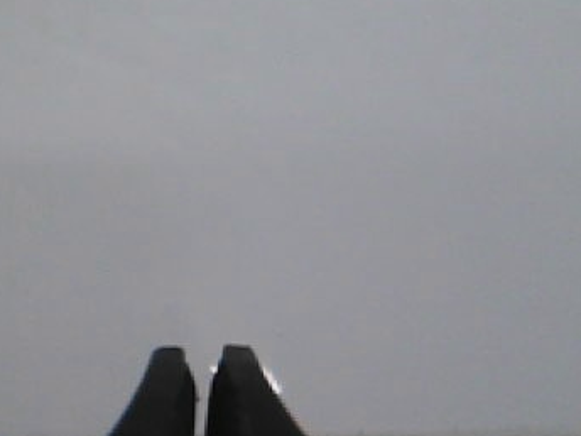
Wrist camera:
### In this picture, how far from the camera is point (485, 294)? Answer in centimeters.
approximately 18.0 cm

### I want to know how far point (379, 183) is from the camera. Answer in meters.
approximately 0.178 m

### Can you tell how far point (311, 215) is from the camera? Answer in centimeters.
approximately 17.5 cm

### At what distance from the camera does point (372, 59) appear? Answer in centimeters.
approximately 17.9 cm

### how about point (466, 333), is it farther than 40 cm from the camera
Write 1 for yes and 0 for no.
0

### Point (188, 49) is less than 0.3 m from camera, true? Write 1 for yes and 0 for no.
1

